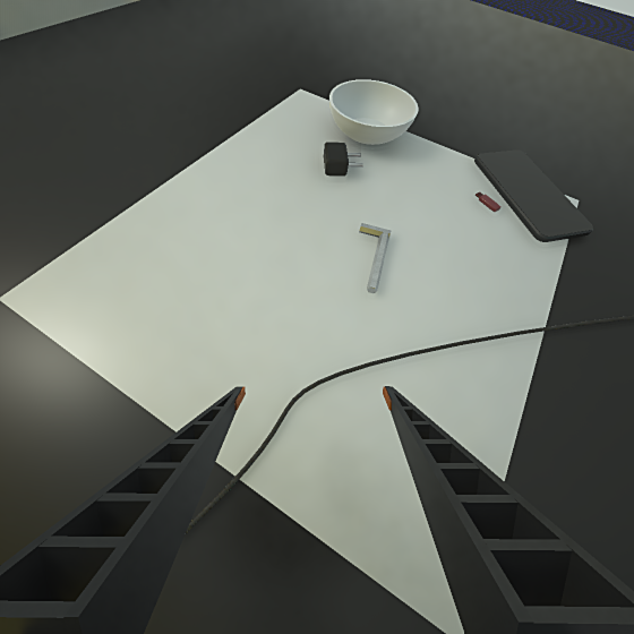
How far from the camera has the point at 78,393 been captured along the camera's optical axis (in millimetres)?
229

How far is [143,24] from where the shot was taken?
543mm

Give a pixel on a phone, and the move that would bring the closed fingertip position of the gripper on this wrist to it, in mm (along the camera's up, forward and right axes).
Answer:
[533, 196], offset (179, 197, 252)

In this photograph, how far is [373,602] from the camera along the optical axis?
183 mm

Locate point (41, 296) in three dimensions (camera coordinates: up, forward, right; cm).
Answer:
(1.7, 26.5, -22.9)

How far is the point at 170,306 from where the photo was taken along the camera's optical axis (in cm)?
26.9

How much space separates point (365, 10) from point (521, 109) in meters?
0.41

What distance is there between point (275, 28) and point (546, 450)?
2.442 feet

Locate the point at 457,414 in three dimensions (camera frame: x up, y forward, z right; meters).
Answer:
(-0.074, 0.241, 0.106)

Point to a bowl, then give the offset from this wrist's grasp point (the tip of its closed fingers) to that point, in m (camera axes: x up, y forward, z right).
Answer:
[371,110], offset (0.321, 0.262, 0.076)

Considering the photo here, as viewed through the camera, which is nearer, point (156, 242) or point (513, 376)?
point (513, 376)

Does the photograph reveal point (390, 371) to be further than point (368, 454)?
Yes

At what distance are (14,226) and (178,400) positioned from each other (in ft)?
0.81

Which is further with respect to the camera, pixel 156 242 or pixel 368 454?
pixel 156 242

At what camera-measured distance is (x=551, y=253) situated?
33.6 cm

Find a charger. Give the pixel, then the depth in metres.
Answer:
(337, 159), 0.356 metres

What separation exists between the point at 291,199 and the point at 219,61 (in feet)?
1.09

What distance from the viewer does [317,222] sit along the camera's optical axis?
0.33m

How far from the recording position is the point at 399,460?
221 mm

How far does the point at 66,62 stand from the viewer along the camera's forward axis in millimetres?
460

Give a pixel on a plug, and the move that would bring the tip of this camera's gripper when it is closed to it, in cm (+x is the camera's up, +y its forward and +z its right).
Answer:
(488, 202), offset (17.0, 19.0, 19.7)

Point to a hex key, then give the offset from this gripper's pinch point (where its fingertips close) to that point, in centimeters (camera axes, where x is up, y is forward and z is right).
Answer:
(378, 254), offset (10.0, 13.3, 6.1)
